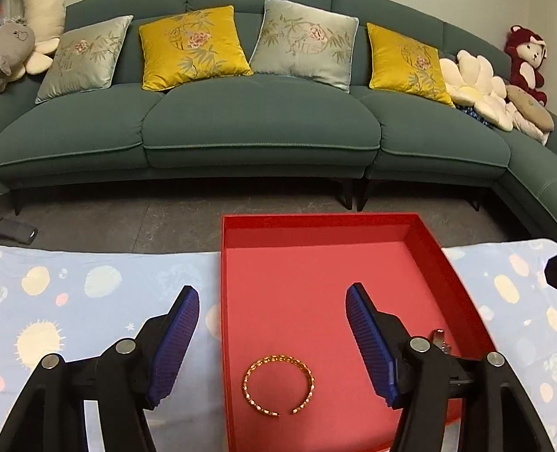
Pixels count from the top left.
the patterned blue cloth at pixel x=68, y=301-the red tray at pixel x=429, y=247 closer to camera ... patterned blue cloth
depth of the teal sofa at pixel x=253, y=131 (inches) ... 28.1
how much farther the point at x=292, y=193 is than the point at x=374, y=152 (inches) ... 11.0
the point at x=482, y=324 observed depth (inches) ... 8.0
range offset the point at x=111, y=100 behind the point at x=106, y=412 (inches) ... 27.1
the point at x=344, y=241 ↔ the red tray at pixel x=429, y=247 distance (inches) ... 4.2
